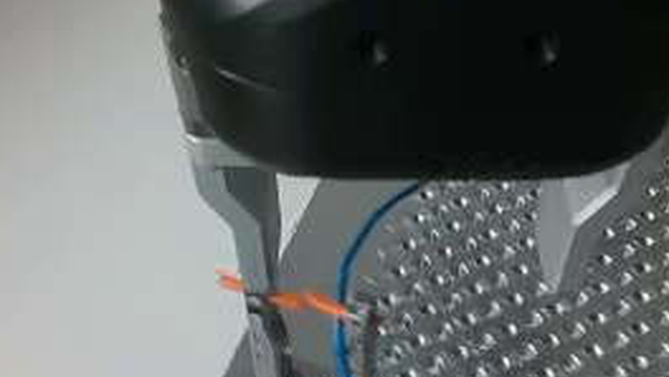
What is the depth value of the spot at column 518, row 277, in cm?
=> I'd estimate 39.1 cm.
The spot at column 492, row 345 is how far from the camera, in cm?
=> About 36.1 cm.
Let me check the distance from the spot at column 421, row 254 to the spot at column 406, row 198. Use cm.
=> roughly 4.2 cm
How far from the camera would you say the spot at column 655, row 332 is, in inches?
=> 14.3 in or so.
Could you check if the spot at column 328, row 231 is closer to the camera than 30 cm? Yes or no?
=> no
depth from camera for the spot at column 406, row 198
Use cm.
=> 43.4 cm or so.
